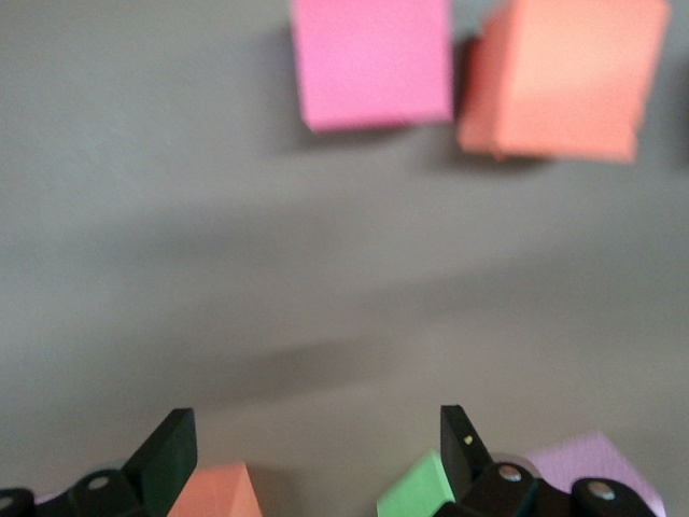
The orange block at column 563, row 69 is the target. How far do I shift sideways and vertically to align? A rough figure will do.
Right by 10 cm, then up by 14 cm.

How far is the orange block at column 563, row 69 in front of your fingers, counting only the gripper's forward direction? A rough figure will do.
Around 2 cm.

